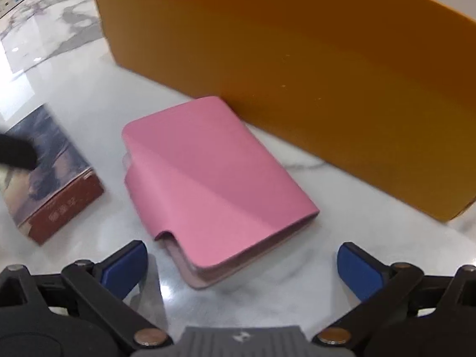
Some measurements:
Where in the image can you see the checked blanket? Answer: I don't see any checked blanket in this image.
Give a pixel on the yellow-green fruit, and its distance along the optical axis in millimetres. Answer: There isn't a yellow-green fruit in this view.
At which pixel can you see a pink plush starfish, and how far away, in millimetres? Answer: I'd need a view that shows the pink plush starfish, and this one doesn't.
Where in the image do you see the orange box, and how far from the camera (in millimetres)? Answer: (311, 66), 137 mm
